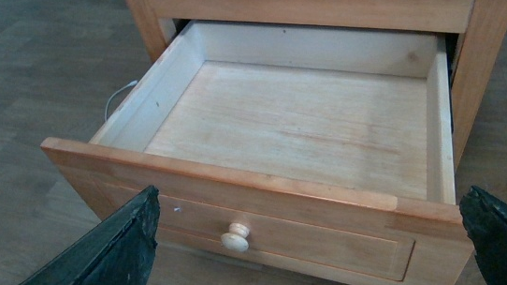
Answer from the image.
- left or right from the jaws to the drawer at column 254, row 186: left
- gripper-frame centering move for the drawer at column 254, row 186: 2.3 cm left / 12.0 cm down
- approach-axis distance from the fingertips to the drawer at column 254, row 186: 14.0 cm
